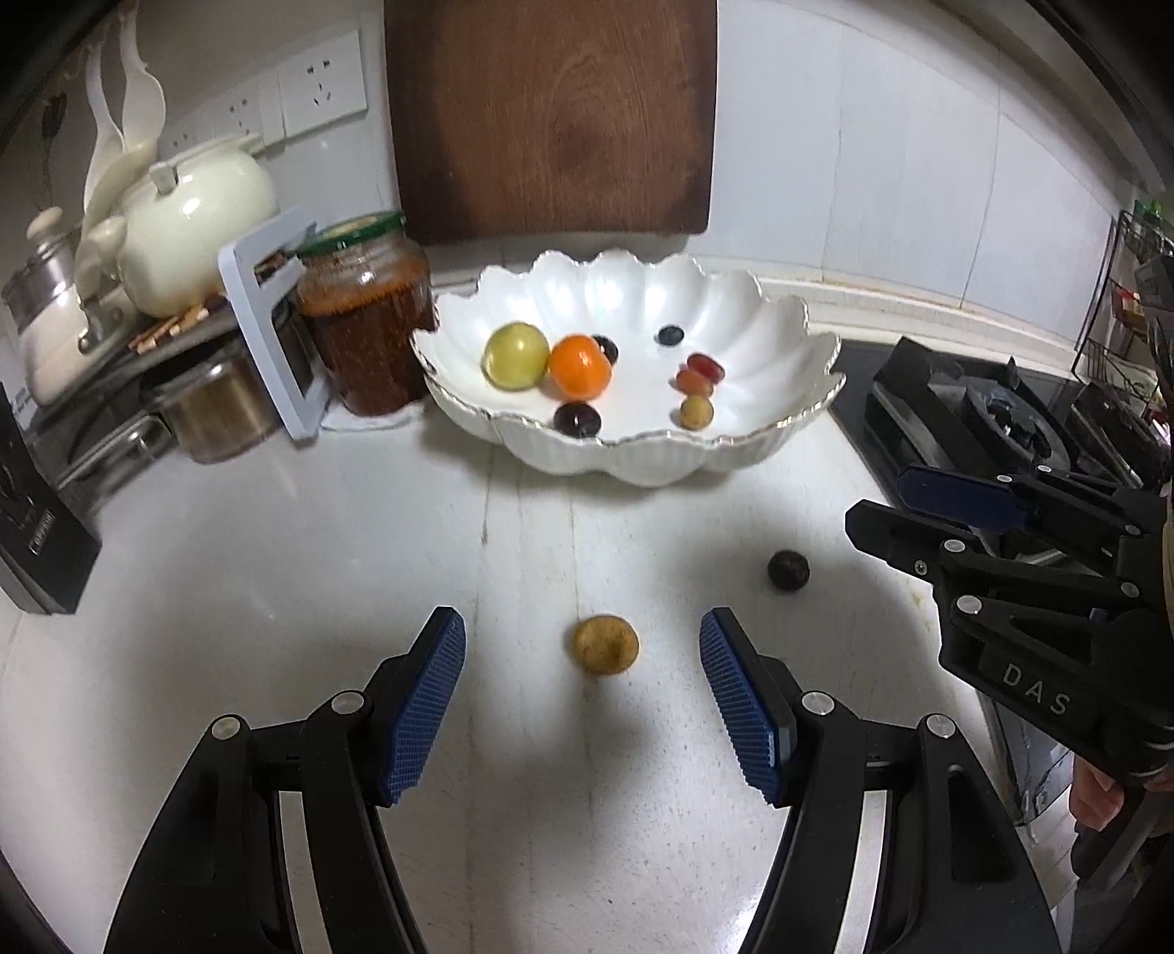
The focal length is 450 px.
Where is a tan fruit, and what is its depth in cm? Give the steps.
Position in the image: (604, 644)
Opposite edges: (569, 649), (639, 641)
Size in the image = √((639 − 569)² + (649 − 641)²) = 70 px
True size ≈ 3.0 cm
Distance from the camera = focal length × true size ÷ size in the image = 450 × 3.0 ÷ 70 = 19.3 cm
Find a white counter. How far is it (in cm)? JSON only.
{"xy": [221, 573], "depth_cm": 22.6}
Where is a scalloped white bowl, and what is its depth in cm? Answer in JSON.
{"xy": [771, 441], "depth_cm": 20.4}
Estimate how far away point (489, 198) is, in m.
0.32
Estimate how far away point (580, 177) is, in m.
0.31
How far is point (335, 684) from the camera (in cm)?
18.3
